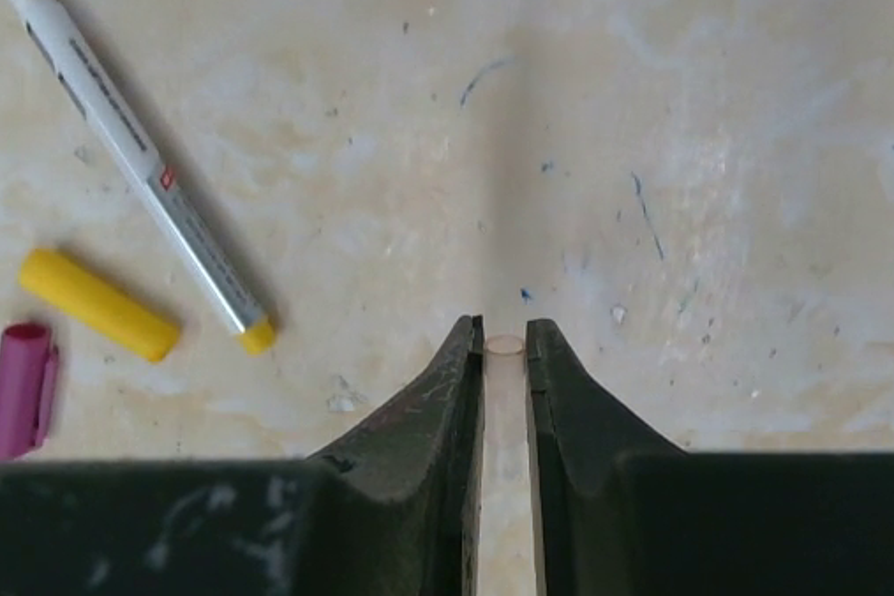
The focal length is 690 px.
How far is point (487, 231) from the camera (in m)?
0.184
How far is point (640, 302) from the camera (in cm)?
18.9
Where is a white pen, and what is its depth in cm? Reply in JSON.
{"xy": [48, 23], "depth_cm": 16.9}
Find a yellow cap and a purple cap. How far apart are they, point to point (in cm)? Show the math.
Yellow cap: pixel (53, 277), depth ~ 18.1 cm
Purple cap: pixel (22, 401), depth ~ 19.2 cm
Offset across the image ~ 3.9 cm
Depth offset = 19.2 - 18.1 = 1.1 cm
Straight-line distance = sqrt(offset across the image**2 + depth offset**2) = sqrt(3.9**2 + 1.1**2) = 4.1 cm
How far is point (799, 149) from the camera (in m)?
0.176
